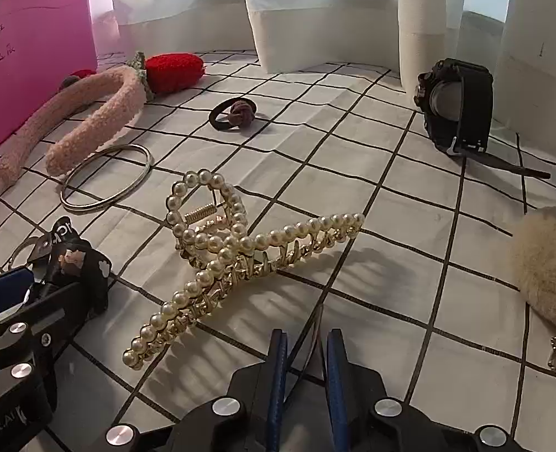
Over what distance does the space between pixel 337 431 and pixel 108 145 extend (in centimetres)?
26.7

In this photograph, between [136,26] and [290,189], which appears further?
[136,26]

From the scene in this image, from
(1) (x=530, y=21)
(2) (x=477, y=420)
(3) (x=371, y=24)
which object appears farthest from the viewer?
(3) (x=371, y=24)

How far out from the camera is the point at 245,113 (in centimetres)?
23.6

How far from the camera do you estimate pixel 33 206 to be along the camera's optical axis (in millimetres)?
207

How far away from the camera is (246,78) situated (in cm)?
32.3

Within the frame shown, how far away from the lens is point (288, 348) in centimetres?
12.7

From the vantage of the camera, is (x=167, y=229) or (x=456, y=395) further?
(x=167, y=229)

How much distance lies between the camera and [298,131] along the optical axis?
232 millimetres

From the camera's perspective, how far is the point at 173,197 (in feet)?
0.436

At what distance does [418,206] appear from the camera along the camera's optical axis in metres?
0.179

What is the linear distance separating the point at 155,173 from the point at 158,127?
6.8cm

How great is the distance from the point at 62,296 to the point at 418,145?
0.771ft

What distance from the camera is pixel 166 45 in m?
0.373

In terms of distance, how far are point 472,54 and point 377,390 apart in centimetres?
36.2

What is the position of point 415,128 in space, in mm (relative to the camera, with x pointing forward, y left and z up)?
(243, -105, 79)

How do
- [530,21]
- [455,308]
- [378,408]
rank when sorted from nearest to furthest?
[378,408], [455,308], [530,21]

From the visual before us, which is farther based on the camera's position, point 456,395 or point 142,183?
point 142,183

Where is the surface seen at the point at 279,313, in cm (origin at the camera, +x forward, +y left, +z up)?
(13.8, -0.1, -3.6)

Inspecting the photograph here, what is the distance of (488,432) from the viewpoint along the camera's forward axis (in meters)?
0.056

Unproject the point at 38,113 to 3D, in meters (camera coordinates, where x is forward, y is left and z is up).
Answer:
(0.281, 0.255, 0.127)

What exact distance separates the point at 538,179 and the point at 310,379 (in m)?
0.221

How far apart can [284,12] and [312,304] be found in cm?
28.9
